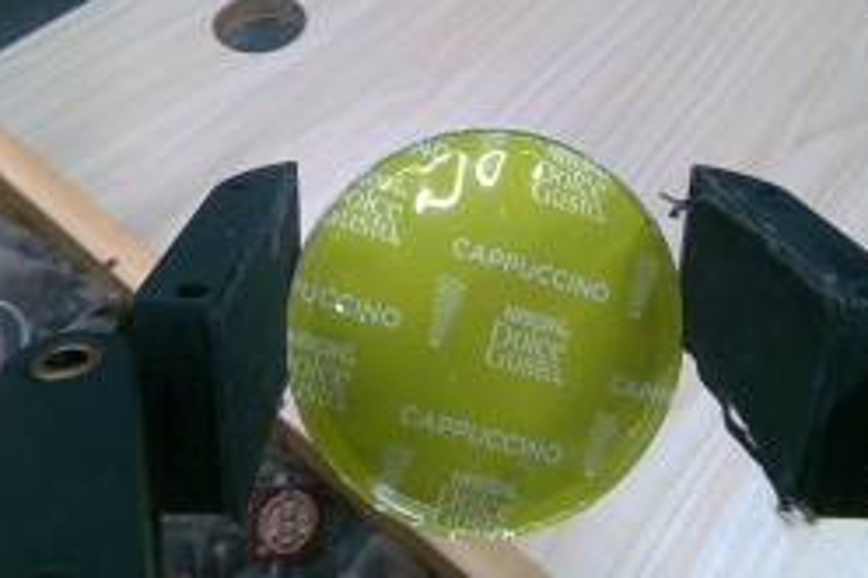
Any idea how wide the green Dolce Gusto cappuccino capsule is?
Around 4.6 cm.

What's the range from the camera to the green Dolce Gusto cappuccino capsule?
Around 8.5 cm.

